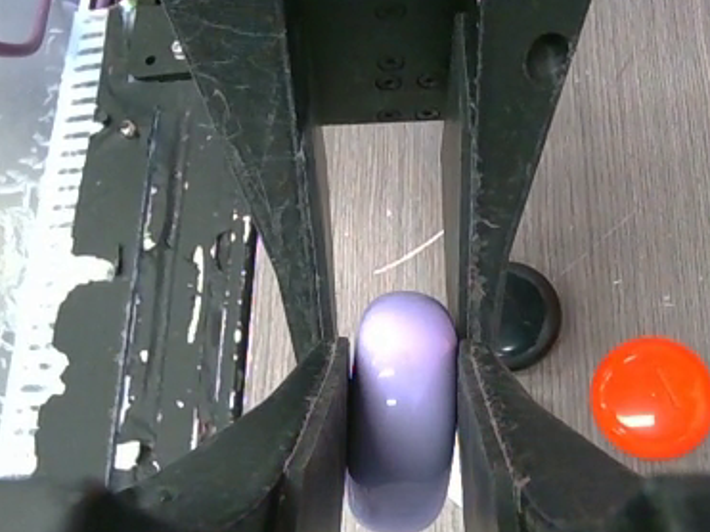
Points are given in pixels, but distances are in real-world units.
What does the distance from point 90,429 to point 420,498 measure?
0.28 m

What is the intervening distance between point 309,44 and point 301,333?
0.199 ft

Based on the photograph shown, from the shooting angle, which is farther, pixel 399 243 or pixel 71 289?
pixel 71 289

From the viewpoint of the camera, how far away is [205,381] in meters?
0.37

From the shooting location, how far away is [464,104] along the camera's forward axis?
0.13 metres

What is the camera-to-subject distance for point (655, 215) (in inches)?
12.94

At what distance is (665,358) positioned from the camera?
29.1 cm

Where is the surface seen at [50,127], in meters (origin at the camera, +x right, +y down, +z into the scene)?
(-0.172, -0.079, 0.441)

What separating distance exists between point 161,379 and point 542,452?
0.31m

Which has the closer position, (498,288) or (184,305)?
(498,288)

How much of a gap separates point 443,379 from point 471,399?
25mm

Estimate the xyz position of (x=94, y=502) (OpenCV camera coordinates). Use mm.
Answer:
(-14, 13, 41)

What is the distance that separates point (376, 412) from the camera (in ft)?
0.44

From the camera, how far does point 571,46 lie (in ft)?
0.41

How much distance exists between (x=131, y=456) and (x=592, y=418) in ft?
0.70

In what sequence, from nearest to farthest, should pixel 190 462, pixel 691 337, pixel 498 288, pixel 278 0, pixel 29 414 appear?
1. pixel 190 462
2. pixel 278 0
3. pixel 498 288
4. pixel 691 337
5. pixel 29 414

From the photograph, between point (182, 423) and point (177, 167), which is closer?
point (182, 423)

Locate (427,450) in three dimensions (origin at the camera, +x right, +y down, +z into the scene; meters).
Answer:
(0.013, 0.033, 0.132)

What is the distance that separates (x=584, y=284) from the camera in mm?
329

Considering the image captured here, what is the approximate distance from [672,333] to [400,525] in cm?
21.5

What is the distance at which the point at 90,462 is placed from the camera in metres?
0.37

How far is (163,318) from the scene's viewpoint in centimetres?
38.3

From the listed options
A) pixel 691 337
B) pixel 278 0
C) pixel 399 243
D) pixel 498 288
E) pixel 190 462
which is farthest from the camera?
pixel 399 243
